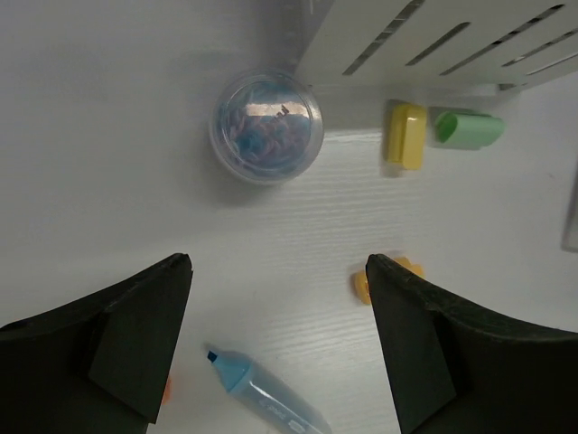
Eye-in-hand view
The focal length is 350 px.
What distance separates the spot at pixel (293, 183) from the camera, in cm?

23.7 centimetres

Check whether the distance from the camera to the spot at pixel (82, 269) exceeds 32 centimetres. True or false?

false

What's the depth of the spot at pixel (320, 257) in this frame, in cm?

24.3 centimetres

